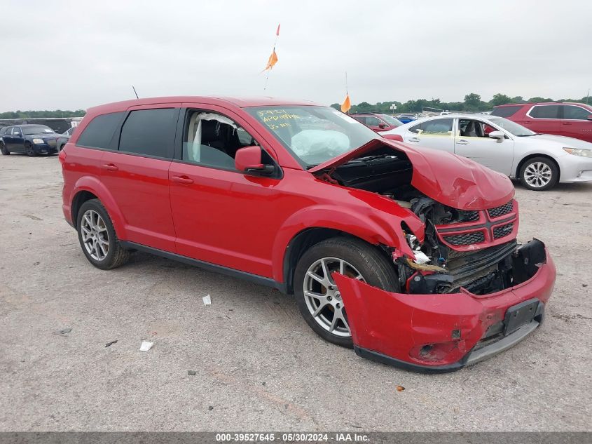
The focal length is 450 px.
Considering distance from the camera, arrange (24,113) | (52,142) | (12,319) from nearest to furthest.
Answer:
(12,319) → (52,142) → (24,113)

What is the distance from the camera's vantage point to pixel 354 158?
10.8 ft

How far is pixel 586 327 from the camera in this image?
334 centimetres

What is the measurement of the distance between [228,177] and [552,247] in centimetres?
393

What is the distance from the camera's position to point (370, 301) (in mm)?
2744

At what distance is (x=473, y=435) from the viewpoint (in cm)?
232

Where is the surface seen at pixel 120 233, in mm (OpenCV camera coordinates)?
(-1769, 113, 4531)

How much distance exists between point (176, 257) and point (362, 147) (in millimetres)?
2015

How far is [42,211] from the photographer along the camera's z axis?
8164mm

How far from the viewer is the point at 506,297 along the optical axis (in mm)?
2812

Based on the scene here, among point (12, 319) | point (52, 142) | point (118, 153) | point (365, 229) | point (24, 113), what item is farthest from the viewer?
point (24, 113)

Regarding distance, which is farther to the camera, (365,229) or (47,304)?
(47,304)

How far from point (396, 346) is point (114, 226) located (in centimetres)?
314

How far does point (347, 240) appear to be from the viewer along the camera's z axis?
301cm

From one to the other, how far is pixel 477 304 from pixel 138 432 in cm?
203

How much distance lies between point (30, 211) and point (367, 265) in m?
7.51

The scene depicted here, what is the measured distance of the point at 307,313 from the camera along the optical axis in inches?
129

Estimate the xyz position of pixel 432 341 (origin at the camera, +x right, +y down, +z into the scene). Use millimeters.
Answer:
(791, 690, 2609)

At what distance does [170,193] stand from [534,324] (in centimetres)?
304

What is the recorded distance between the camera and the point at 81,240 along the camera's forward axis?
505 cm

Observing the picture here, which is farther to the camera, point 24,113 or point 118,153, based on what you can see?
point 24,113

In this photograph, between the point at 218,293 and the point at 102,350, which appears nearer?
the point at 102,350

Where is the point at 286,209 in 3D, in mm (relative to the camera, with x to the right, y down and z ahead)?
(-66, -91, 3246)
